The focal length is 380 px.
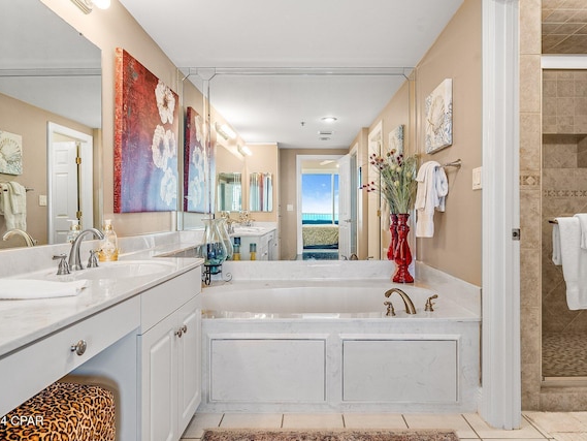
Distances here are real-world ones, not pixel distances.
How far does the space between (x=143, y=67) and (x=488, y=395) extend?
9.00 ft

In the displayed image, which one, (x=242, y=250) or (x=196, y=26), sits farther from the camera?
(x=242, y=250)

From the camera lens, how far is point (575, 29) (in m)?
2.51

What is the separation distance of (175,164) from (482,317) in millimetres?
2337

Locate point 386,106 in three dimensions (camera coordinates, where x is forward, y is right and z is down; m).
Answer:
(3.13, 0.77, -0.94)

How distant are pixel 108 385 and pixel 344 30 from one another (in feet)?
7.59

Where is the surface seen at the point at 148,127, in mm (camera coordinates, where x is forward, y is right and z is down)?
(2497, -953, -609)

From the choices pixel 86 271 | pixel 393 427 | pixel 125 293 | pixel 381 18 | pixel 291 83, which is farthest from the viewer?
pixel 291 83

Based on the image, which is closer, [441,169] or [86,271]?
[86,271]

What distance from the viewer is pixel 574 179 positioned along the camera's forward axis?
3.13 metres

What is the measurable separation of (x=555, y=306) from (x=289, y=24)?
3.09 m

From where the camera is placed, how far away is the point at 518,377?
188 centimetres

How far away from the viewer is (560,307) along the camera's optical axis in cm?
318

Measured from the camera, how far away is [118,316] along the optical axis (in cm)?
113

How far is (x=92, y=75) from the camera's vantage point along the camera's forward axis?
1.94 metres

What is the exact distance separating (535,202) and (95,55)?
242 centimetres

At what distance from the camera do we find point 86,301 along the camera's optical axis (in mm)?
1031

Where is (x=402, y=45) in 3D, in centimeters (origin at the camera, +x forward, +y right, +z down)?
(265, 77, -123)

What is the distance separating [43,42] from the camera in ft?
5.22

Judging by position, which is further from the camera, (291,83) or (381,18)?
(291,83)

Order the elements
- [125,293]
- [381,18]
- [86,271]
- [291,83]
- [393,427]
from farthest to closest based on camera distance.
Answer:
[291,83], [381,18], [393,427], [86,271], [125,293]

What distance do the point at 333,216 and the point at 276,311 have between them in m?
0.92

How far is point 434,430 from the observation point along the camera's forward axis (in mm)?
1862
